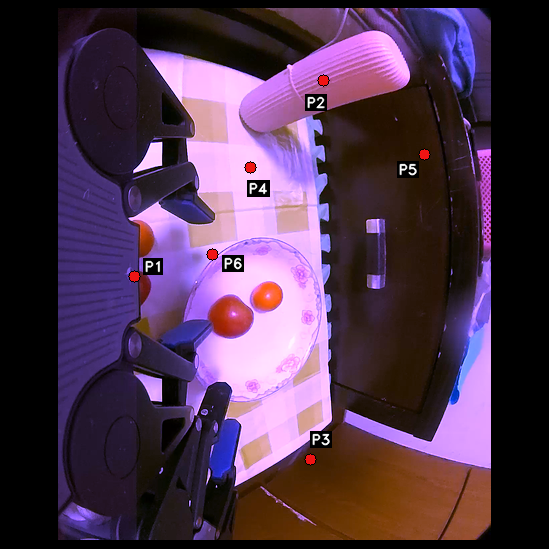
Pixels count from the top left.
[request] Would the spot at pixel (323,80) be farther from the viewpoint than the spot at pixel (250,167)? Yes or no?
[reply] No.
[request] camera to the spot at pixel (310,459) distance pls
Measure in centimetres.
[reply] Approx. 69.2 cm.
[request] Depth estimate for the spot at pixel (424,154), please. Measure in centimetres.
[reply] Approx. 23.4 cm.
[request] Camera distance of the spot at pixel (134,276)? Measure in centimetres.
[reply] Approx. 6.1 cm.
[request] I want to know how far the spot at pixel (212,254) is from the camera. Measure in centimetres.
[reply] Approx. 25.7 cm.
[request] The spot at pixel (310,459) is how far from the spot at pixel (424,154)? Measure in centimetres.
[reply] Approx. 92.5 cm.
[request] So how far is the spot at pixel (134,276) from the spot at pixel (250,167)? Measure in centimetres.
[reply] Approx. 24.6 cm.
